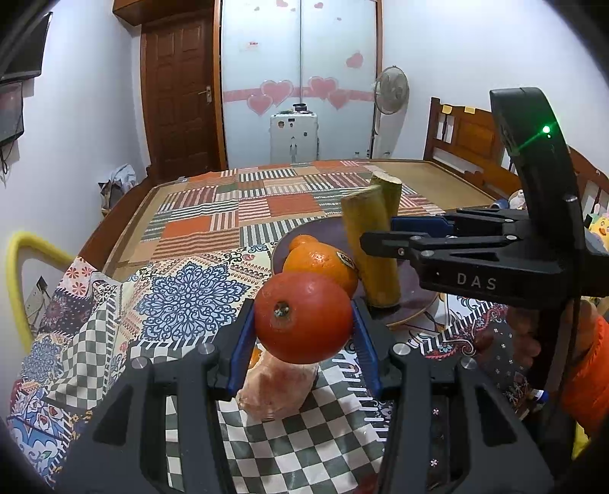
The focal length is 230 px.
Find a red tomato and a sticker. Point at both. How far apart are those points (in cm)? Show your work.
Red tomato: pixel (303, 316), depth ≈ 9.3 cm
Sticker: pixel (347, 261), depth ≈ 19.1 cm
Gap in the image plane ≈ 3.9 cm
Depth gap = 19.1 - 9.3 = 9.8 cm
Distance = √(gap in the image plane² + depth gap²) = √(3.9² + 9.8²) = 10.5 cm
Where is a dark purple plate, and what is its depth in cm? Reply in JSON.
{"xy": [328, 230], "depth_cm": 32.0}
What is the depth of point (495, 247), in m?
0.097
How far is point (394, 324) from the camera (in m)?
0.180
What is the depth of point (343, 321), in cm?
9.8
